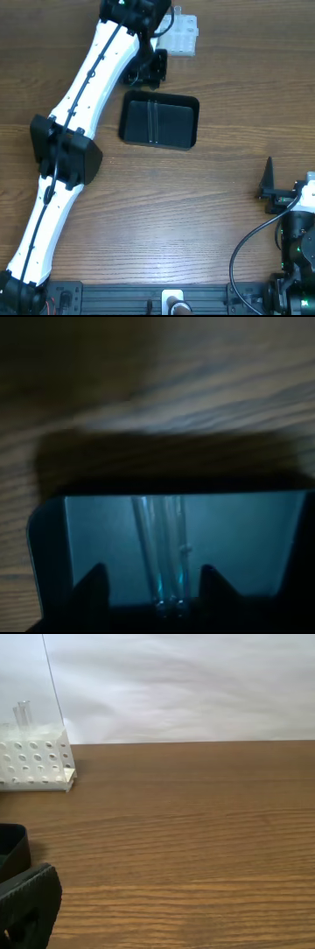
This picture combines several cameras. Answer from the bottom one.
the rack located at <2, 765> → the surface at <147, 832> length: 255 millimetres
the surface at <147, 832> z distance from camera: 384 millimetres
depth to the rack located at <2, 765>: 471 millimetres
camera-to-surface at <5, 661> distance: 567 millimetres
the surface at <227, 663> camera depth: 533 millimetres
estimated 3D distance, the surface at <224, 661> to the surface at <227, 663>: 6 millimetres
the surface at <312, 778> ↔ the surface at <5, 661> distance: 593 millimetres
